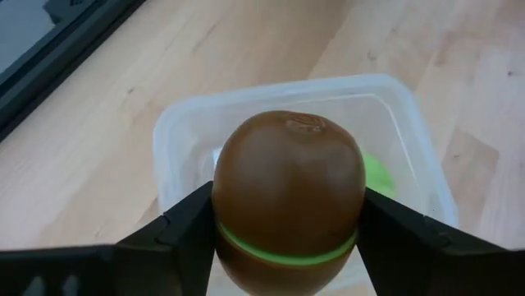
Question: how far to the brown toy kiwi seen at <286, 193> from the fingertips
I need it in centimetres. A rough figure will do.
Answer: 4

